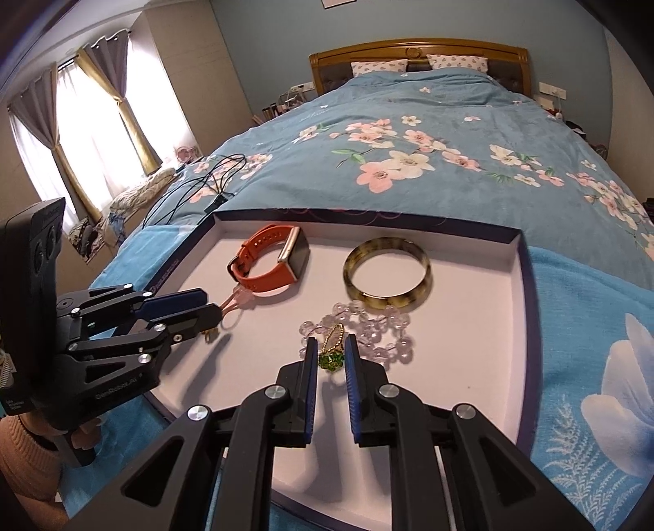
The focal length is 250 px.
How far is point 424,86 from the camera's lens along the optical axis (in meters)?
1.091

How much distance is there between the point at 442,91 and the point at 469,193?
124.7 centimetres

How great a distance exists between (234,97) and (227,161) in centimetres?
199.2

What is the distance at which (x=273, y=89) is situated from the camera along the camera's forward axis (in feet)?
6.499

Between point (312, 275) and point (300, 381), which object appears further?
point (312, 275)

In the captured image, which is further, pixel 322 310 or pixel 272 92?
pixel 272 92

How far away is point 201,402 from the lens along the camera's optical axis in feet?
0.466

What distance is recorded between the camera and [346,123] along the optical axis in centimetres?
60.9

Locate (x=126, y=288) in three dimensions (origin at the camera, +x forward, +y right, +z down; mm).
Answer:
(153, -162, 4)

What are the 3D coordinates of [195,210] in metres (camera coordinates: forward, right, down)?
(0.623, -0.376, -0.205)

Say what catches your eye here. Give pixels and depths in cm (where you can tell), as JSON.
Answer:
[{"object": "orange watch", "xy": [268, 264]}, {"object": "white-lined tray", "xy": [482, 327], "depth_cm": 13.0}, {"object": "mottled bangle", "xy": [388, 274]}, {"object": "green-stoned gold ring", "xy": [332, 353]}, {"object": "blue towel", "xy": [593, 368]}, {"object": "clear bead bracelet", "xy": [380, 327]}]

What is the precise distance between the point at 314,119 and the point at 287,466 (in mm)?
998

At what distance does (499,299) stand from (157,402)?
0.764 ft

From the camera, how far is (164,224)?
25.43 inches

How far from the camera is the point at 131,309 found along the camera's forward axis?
0.145m

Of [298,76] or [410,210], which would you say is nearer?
[410,210]

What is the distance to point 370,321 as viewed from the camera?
15.1 cm

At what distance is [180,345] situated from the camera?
0.180 metres
